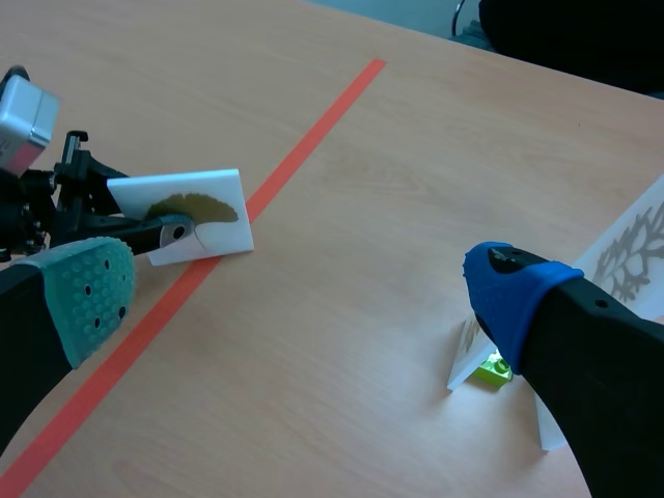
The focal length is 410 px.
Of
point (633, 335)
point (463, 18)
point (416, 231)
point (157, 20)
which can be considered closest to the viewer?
point (633, 335)

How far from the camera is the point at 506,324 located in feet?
0.32

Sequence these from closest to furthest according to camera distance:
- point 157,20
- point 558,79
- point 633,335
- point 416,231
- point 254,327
point 633,335, point 254,327, point 416,231, point 558,79, point 157,20

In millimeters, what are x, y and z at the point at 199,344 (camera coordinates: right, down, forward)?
(-110, 77, 320)

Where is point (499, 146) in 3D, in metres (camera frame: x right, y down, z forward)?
(0.183, -0.114, 0.458)

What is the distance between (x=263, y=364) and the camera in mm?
313

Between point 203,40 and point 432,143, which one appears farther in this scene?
point 203,40

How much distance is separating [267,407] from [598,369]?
26.3cm

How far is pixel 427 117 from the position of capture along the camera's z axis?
0.48m

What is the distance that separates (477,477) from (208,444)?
0.615 ft

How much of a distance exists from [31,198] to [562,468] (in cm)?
39.6

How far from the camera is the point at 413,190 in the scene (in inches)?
16.45

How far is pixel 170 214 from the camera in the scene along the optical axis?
30.5cm

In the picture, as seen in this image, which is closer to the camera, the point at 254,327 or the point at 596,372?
the point at 596,372

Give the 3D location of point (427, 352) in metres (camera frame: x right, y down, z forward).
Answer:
(0.071, 0.084, 0.323)

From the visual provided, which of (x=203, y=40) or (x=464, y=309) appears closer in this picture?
(x=464, y=309)

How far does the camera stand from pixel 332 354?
0.32 m

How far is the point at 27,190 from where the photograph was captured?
0.811ft

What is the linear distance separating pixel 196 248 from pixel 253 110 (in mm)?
211

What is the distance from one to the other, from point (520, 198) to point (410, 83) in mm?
213

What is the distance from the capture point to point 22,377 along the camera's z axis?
7.7 centimetres

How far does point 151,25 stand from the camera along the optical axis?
58.6cm

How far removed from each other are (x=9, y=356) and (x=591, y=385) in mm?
106
